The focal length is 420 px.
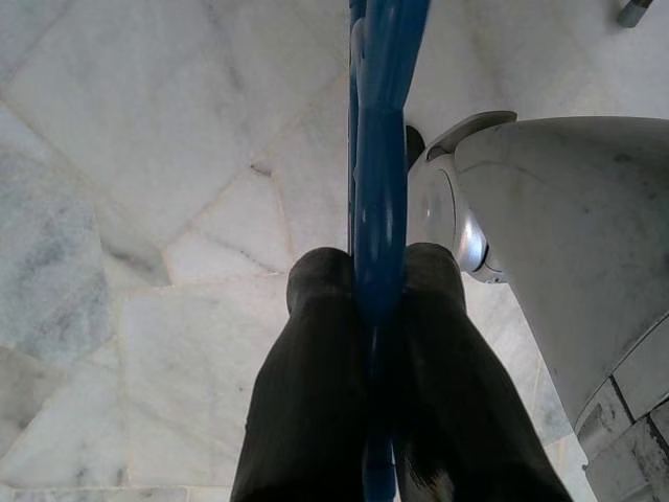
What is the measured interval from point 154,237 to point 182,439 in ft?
1.20

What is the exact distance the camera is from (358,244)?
0.238 feet

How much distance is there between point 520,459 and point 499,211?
145 mm

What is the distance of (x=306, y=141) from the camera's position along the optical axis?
590 mm

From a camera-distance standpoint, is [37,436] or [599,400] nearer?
[599,400]

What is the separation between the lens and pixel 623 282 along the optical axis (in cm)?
12.0

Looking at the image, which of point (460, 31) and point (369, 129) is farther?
point (460, 31)

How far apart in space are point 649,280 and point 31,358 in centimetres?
86.1

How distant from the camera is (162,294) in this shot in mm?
663

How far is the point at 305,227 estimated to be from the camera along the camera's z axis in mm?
622

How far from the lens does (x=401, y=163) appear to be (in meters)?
0.07

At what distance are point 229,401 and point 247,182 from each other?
37.0 cm

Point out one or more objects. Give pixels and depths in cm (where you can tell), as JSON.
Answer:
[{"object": "blue hanger", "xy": [378, 137]}, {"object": "pale tiled floor", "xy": [127, 209], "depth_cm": 63.0}]

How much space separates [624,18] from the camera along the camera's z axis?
0.53m

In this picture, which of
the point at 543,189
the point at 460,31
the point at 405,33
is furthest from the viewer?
the point at 460,31

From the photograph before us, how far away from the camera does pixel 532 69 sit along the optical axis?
1.817 feet

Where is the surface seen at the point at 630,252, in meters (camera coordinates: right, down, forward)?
(0.085, 0.000, 0.119)

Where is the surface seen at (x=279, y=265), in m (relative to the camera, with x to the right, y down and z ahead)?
(-0.080, 0.020, 0.639)
